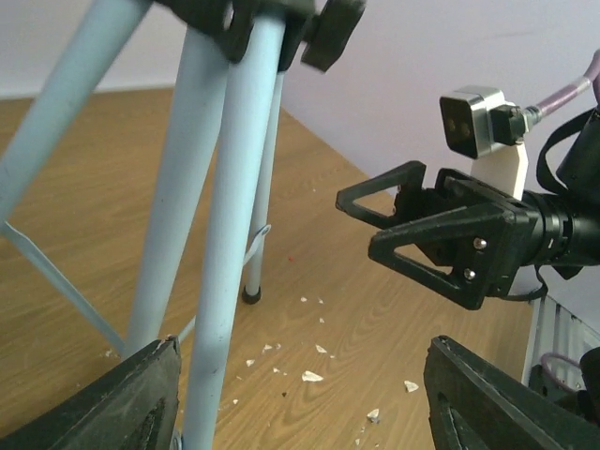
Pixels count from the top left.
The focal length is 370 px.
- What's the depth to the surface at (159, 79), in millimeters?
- 641 mm
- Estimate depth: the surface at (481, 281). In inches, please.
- 8.6 in
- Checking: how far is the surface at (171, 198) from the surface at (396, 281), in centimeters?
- 42.5 cm
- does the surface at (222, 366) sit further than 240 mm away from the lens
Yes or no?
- No
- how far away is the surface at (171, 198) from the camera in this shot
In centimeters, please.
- 14.2 cm
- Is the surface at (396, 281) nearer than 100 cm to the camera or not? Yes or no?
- Yes
